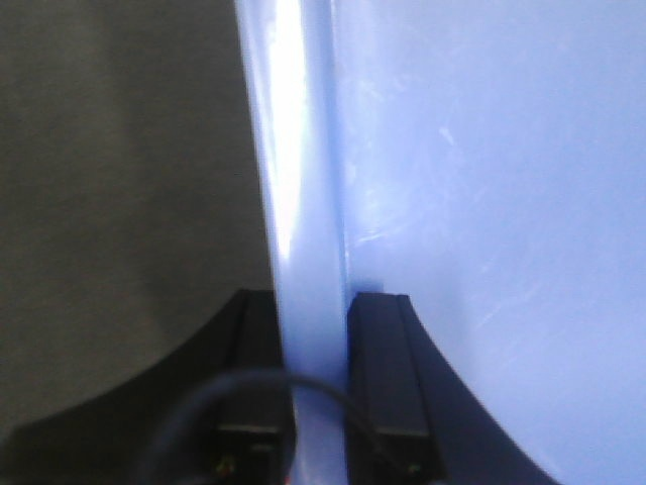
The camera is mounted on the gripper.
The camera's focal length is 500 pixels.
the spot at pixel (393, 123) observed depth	14.0 cm
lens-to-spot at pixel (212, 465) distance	7.7 cm
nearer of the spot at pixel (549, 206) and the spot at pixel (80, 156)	The spot at pixel (549, 206)
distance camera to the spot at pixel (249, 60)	9.7 cm
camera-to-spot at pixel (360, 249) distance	14.9 cm
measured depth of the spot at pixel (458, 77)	13.8 cm
